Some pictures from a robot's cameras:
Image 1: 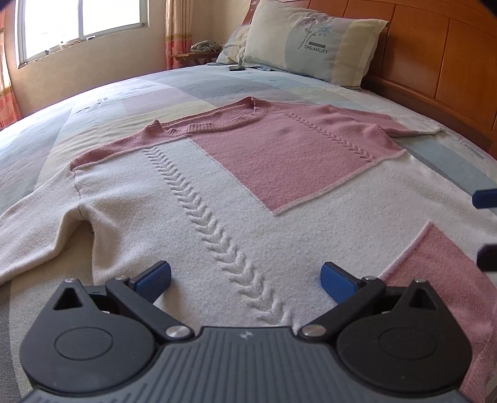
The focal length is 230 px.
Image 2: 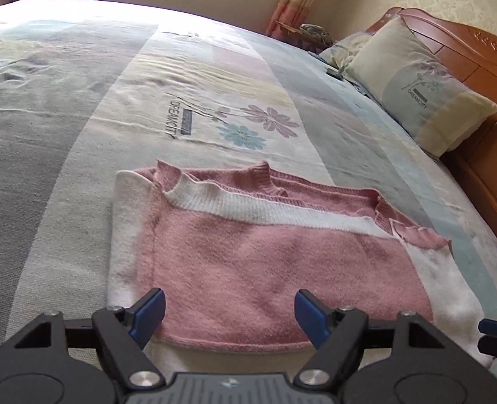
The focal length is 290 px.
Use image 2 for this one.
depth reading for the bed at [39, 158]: 9.0 inches
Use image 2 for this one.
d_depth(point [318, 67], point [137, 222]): 38.8 inches
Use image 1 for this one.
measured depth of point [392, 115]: 19.6 inches
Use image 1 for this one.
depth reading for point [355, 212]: 7.9 inches
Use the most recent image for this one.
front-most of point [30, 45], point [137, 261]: Point [137, 261]
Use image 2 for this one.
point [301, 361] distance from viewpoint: 7.4 inches
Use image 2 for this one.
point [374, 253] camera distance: 11.3 inches
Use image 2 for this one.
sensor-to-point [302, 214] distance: 11.7 inches
